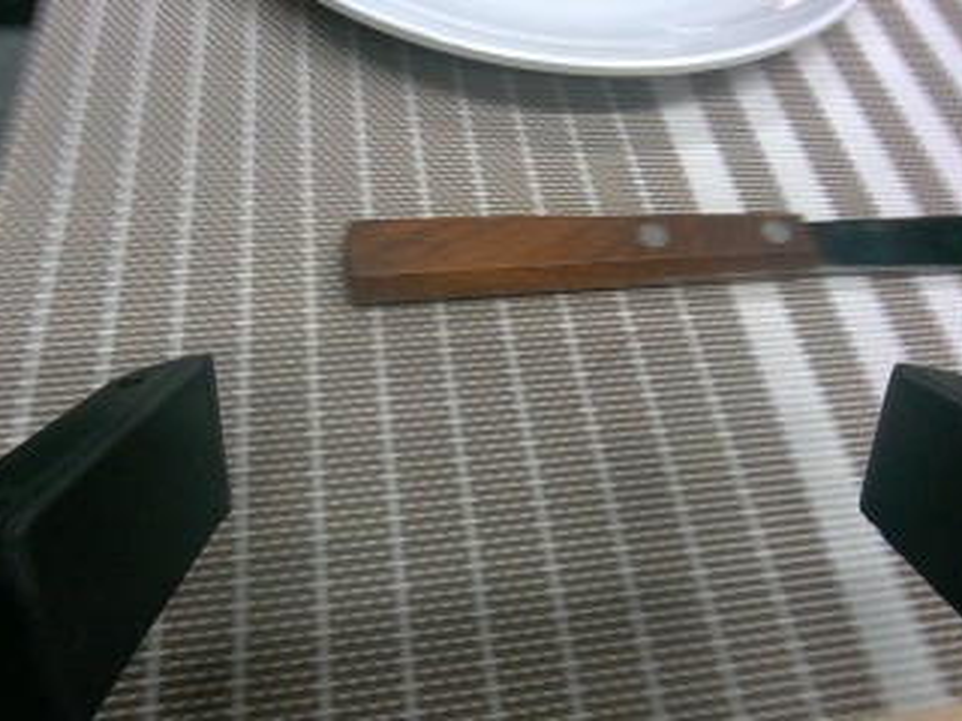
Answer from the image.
Measured end to end, the dark brown wooden handle is approximately 10.4 cm.
Taking depth into account, the dark brown wooden handle at (x=437, y=259) and the striped placemat at (x=548, y=533) are 5.8 cm apart.
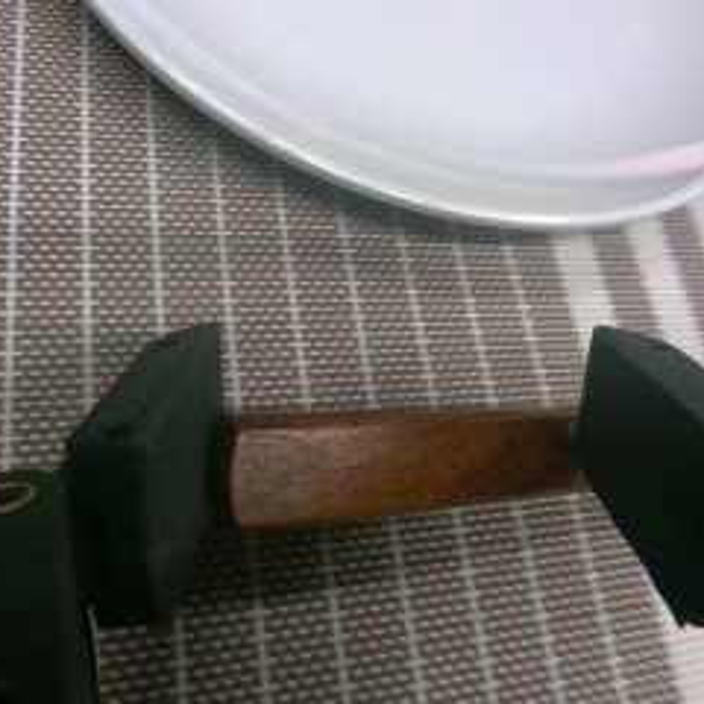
Taking depth into account, the dark brown wooden handle at (x=327, y=467) and the white plate at (x=511, y=112) are 10.6 cm apart.
